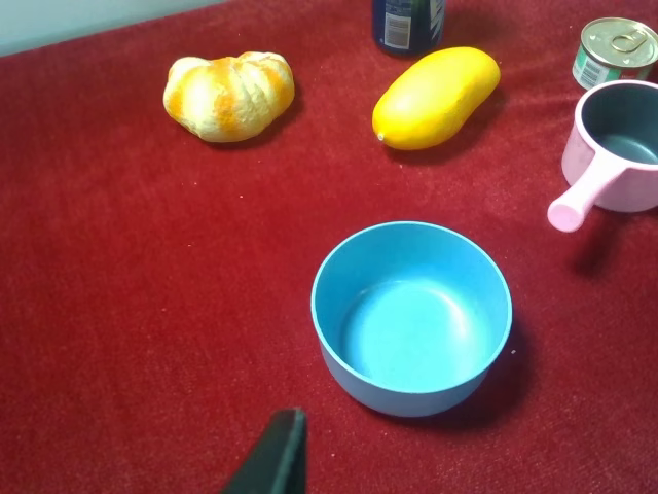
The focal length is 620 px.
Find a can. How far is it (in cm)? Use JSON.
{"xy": [407, 26], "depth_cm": 52.8}
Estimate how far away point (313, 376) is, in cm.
38.1
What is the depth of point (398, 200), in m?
0.461
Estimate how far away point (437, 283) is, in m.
0.404
